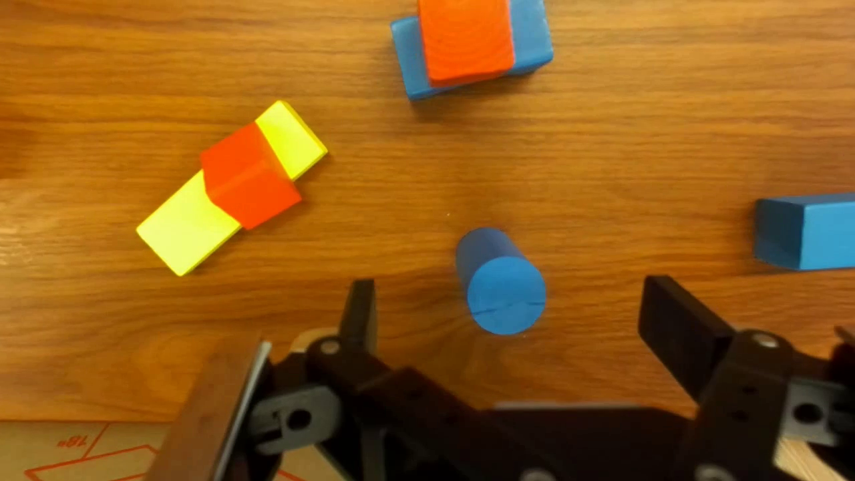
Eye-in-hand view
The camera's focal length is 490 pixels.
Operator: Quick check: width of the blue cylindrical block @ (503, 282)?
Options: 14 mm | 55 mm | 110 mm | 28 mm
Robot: 28 mm
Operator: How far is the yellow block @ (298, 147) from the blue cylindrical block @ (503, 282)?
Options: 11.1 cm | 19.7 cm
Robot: 11.1 cm
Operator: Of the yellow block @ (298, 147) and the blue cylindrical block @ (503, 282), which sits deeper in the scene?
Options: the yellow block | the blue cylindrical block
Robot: the yellow block
